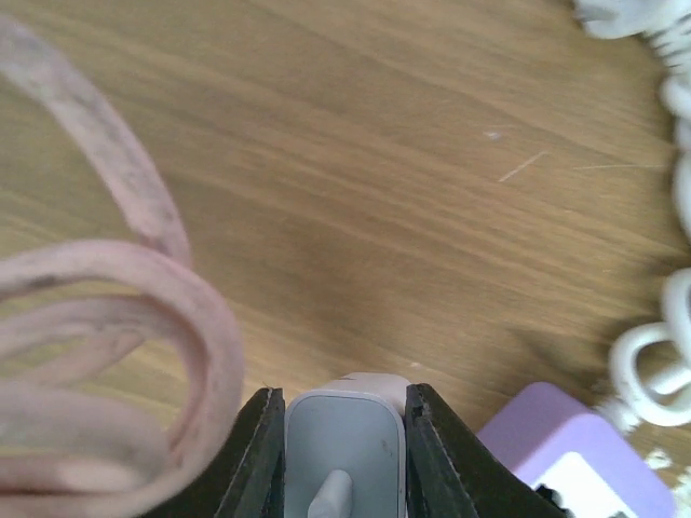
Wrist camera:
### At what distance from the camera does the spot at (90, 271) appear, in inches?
Estimated at 7 in.

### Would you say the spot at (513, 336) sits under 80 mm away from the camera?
no

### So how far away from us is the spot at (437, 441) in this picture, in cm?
The camera is 7 cm from the spot at (437, 441).

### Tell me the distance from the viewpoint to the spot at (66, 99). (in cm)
16 cm from the camera.

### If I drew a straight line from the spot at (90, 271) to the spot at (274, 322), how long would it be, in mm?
My estimate is 78 mm.

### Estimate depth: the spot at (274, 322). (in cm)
The depth is 16 cm.

